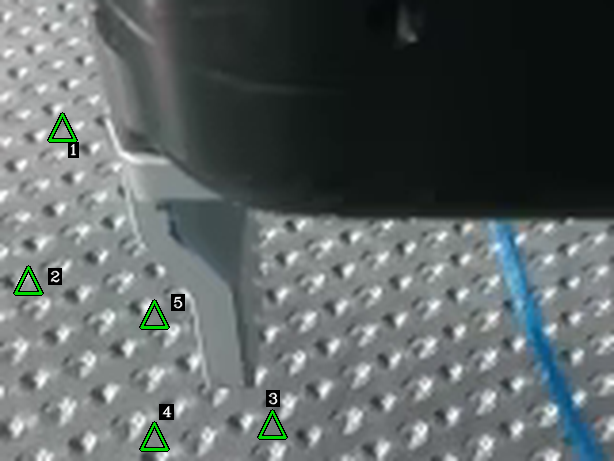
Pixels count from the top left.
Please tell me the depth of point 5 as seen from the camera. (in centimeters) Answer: 36.5 cm
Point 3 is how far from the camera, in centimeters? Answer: 33.4 cm
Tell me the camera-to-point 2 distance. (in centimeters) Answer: 37.0 cm
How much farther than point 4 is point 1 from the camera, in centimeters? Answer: 11.7 cm
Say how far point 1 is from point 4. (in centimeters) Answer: 15.9 cm
